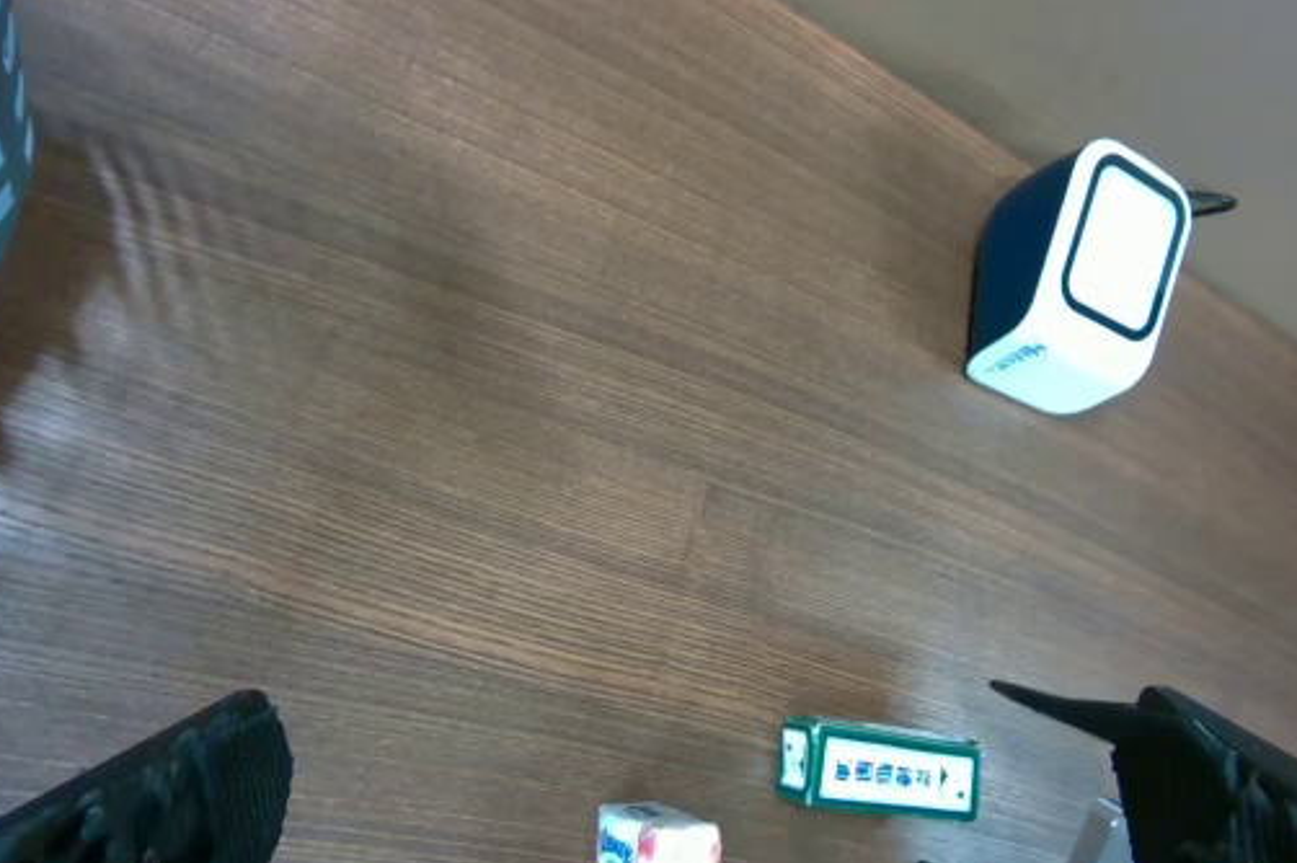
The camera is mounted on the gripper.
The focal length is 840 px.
Give your best guess for how wide the green box is. Reply in plain English. A gripper closing on the green box needs an opening of about 3.5 centimetres.
Give me the depth of the green box. Reply in plain English. The estimated depth of the green box from the camera is 34.9 centimetres.
